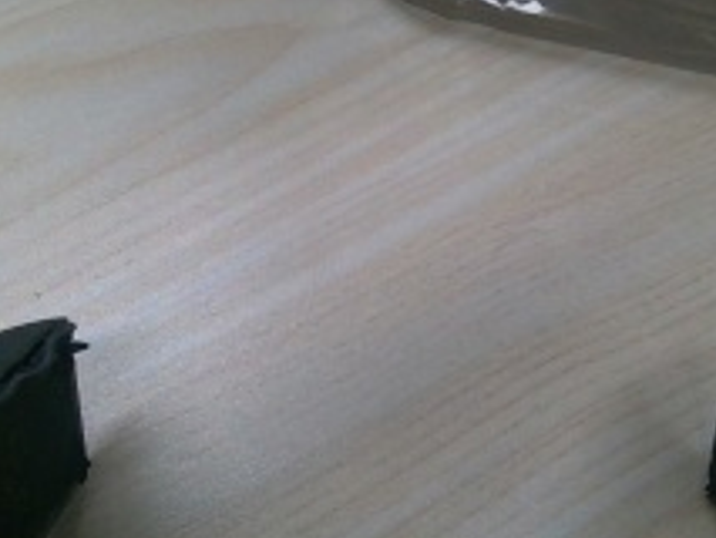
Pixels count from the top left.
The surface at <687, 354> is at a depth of 11 centimetres.
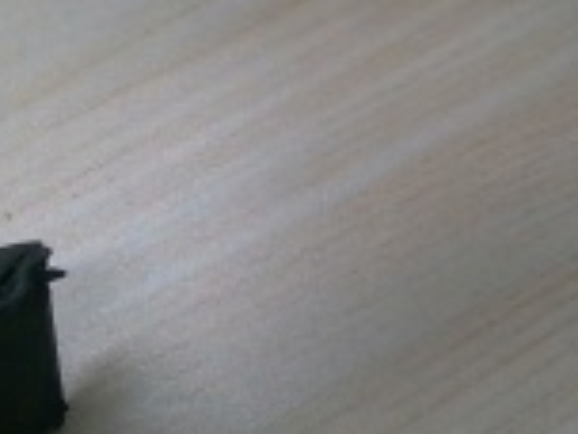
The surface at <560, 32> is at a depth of 13 centimetres.
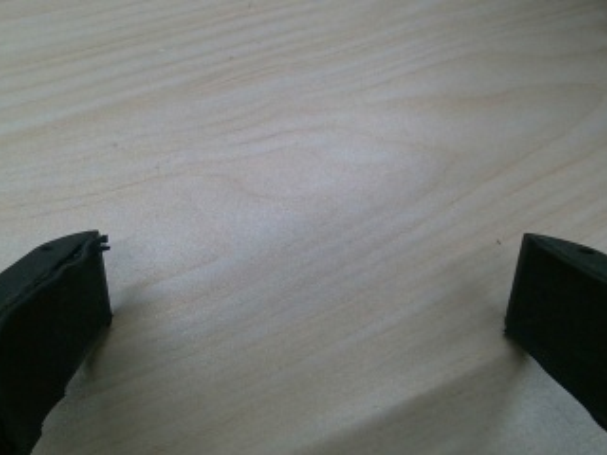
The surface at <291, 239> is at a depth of 10 centimetres.
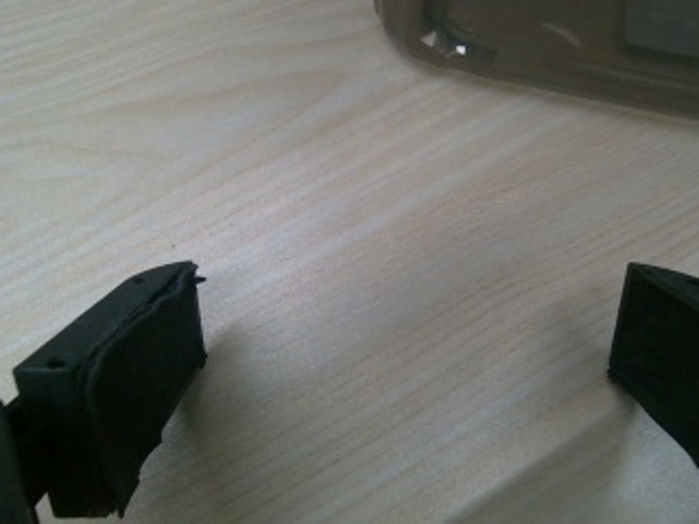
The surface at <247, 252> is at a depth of 11 centimetres.
